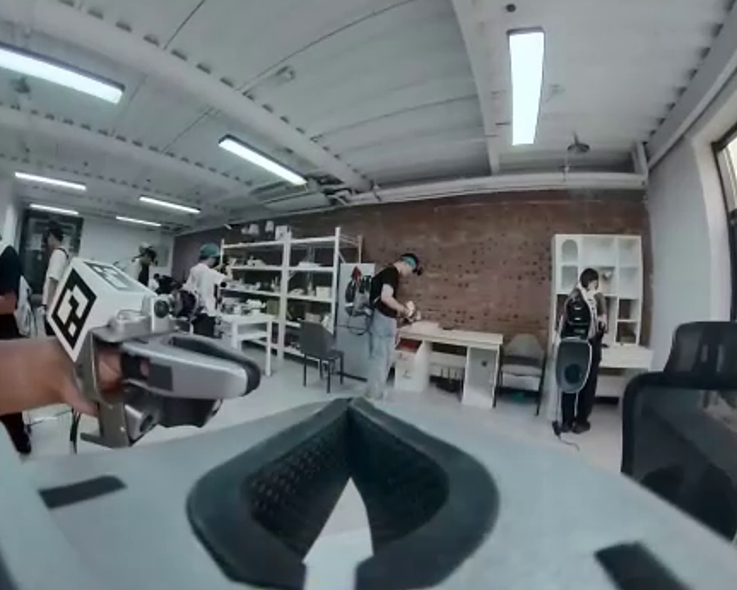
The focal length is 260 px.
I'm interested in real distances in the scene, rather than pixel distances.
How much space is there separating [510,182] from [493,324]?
180.2 cm

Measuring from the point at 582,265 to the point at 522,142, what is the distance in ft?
5.15

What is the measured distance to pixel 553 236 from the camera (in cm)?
271.0

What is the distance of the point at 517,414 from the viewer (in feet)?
8.29

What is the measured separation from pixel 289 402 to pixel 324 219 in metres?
3.24

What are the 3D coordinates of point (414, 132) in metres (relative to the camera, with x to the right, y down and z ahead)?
(0.557, -1.841, 2.615)

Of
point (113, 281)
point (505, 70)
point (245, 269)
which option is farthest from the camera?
point (245, 269)

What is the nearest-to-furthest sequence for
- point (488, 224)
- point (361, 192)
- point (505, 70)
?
point (505, 70) < point (488, 224) < point (361, 192)

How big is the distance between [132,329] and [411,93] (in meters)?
2.65

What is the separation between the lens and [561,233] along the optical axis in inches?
111.79

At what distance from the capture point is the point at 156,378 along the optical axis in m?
0.16

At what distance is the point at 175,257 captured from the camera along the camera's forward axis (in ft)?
19.13

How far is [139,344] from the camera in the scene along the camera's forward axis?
0.16m

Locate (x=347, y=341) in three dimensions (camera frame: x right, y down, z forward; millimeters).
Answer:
(-283, 650, 3604)

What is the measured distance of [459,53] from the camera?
142.7 cm

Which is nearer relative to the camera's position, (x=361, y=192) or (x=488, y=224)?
(x=488, y=224)

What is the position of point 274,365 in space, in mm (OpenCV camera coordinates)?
(-1423, 1095, 3771)

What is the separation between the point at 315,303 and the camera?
424.2 centimetres

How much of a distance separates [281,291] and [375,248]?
1.73m

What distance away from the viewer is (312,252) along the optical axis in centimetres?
465.1

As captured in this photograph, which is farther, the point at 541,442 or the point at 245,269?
the point at 245,269

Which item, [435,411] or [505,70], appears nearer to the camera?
[505,70]

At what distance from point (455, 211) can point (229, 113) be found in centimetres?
307.9
